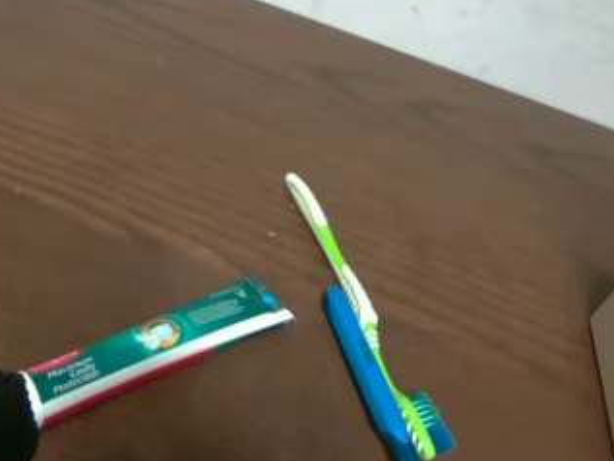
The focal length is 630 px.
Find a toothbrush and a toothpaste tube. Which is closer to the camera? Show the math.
Toothbrush: pixel (425, 427), depth ≈ 27.2 cm
Toothpaste tube: pixel (103, 370), depth ≈ 23.9 cm
Depths: 23.9 < 27.2
Answer: toothpaste tube
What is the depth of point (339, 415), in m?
0.278
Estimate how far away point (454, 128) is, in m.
0.520
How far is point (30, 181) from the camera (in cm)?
33.0
